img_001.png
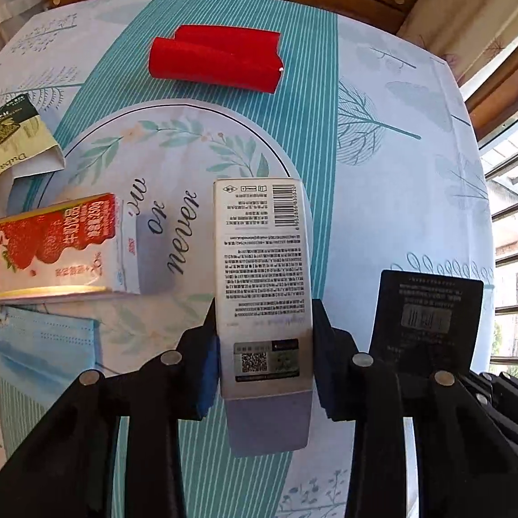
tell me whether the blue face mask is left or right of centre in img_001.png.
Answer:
left
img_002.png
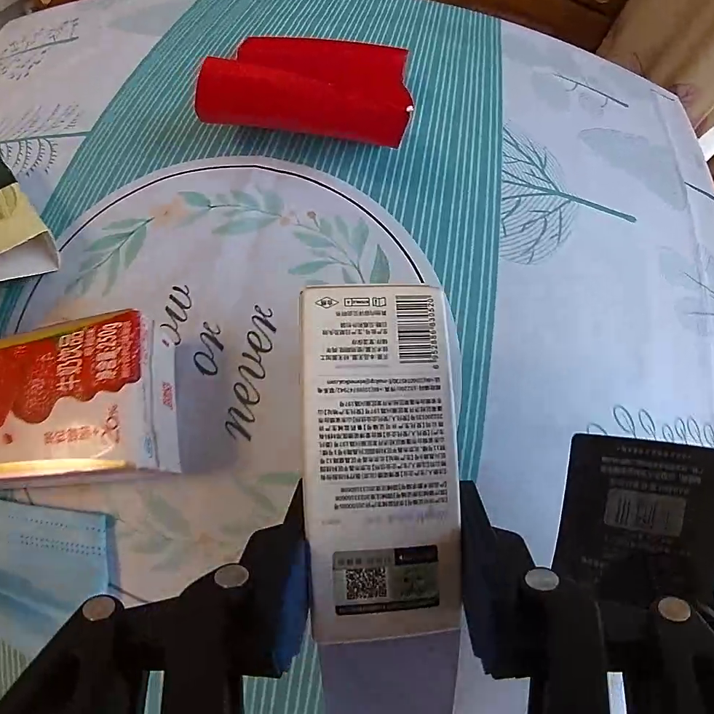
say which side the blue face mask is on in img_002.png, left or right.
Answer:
left
